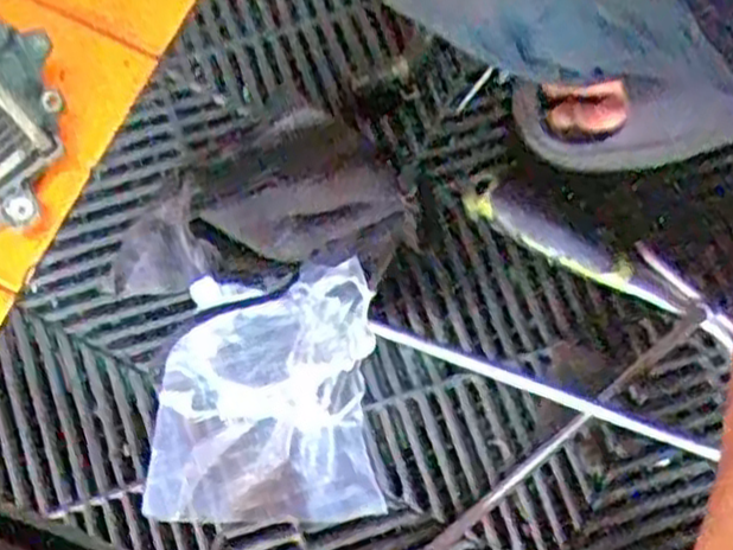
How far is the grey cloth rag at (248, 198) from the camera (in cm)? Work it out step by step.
Opposite edges: (112, 259), (416, 240)
Real size ≈ 19.6 cm
Size in pixels = √((416 − 112)² + (259 − 240)²) = 305 px
Focal length ≈ 900 px
Distance = focal length × real size / size in pixels = 900 × 19.6 / 305 = 57.8 cm
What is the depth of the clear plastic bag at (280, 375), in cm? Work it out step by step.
Opposite edges: (308, 264), (308, 525)
Real size ≈ 16.3 cm
Size in pixels = 525 − 264 = 261 px
Distance = focal length × real size / size in pixels = 900 × 16.3 / 261 = 56.2 cm
